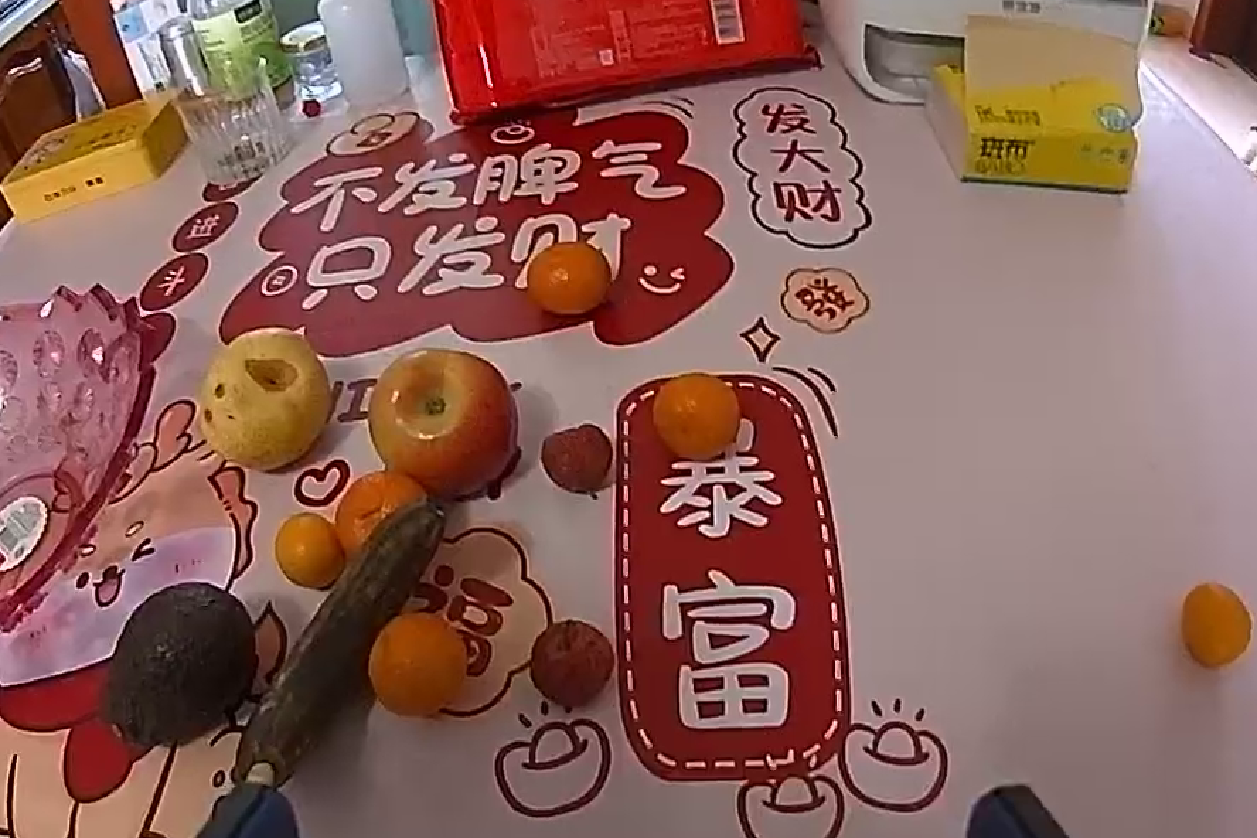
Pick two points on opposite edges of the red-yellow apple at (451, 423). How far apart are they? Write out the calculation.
Real size ~ 6.6 cm
Opposite edges: (370, 423), (517, 423)
Size in pixels = 517 - 370 = 147 px
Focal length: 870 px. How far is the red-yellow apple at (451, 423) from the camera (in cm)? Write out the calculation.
Distance from the camera = focal length * real size / size in pixels = 870 * 6.6 / 147 = 39.1 cm
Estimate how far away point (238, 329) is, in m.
0.495
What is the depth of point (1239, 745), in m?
0.298
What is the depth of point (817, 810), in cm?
30.7
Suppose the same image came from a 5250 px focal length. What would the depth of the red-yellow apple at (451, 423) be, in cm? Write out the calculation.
Distance from the camera = focal length * real size / size in pixels = 5250 * 6.6 / 147 = 235.7 cm
